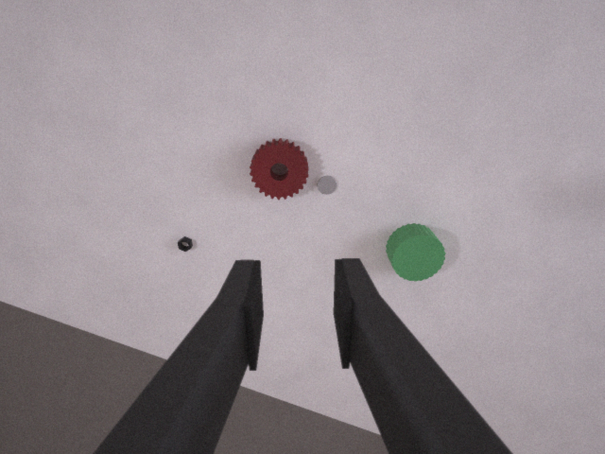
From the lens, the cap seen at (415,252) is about 355 mm away.
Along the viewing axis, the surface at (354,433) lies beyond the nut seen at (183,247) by 1336 mm.
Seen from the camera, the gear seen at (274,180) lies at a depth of 330 mm.
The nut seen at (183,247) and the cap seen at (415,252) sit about 233 mm from each other.
